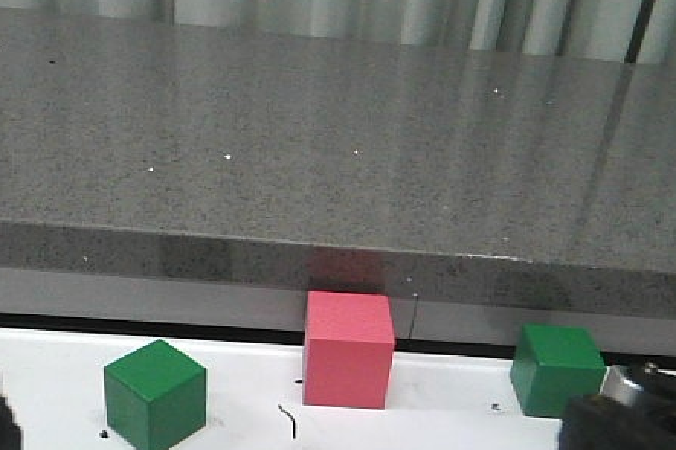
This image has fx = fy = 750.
Query: the depth at the green cube near (154, 386), in mm?
Result: ~466 mm
Query: I'm curious how wide the pink cube near (348, 357) is. I need it in mm.
Result: ~59 mm
Query: Grasp planning: width of the green cube near (154, 386), in mm?
Result: ~71 mm
Query: What's the range from the camera to the pink cube near (348, 357), in mm?
Result: ~511 mm
Query: how far is the green cube near (154, 386) from the pink cube near (348, 357) in real life
I need it in mm.
Result: ~132 mm
